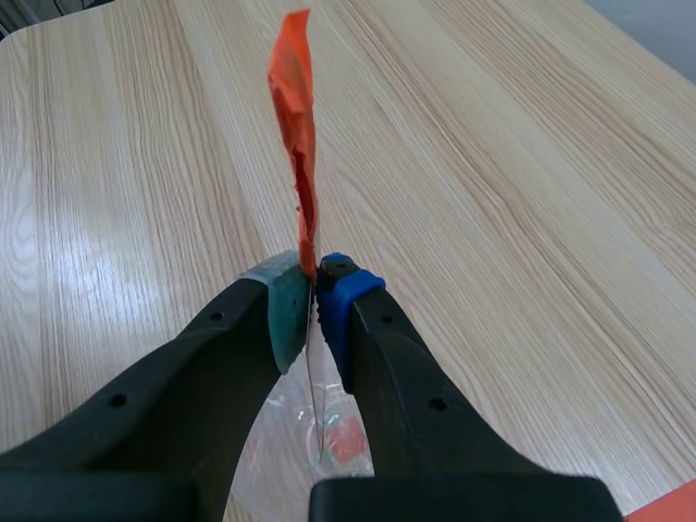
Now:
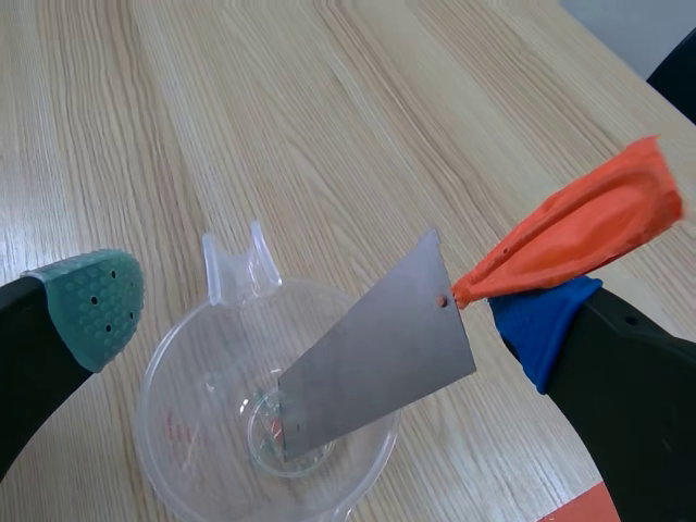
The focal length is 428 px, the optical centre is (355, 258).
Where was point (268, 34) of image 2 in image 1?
[315, 69]
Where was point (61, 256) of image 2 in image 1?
[141, 284]
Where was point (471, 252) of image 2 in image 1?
[514, 270]
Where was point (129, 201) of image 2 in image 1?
[197, 232]
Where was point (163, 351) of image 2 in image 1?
hidden
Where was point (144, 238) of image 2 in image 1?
[210, 265]
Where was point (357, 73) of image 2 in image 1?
[400, 100]
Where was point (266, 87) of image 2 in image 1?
[316, 120]
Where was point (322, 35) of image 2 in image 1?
[366, 66]
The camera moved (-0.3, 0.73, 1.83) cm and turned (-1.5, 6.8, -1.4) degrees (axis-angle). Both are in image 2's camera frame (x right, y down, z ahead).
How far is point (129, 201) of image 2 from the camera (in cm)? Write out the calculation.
Same point in image 1: (197, 232)
Lens distortion: small
With the camera's turn undone = (197, 232) rotated by (1.5, -6.8, 1.4) degrees = (137, 214)
Shift in y = 214 - 201 = 13 px
Pixels from centre = 214 - 258 = -44 px
Depth = (focal length × move down - pixels from centre × move ahead) / shift = (428 × 0.73 - (-44) × 1.83) / 13 = (312.44 - (-80.52)) / 13 = 392.96 / 13 = 30.2 cm
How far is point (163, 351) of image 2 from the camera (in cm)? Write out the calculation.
Same point in image 1: hidden, so can't triangulate
Depth by eye ≈ 15.9 cm
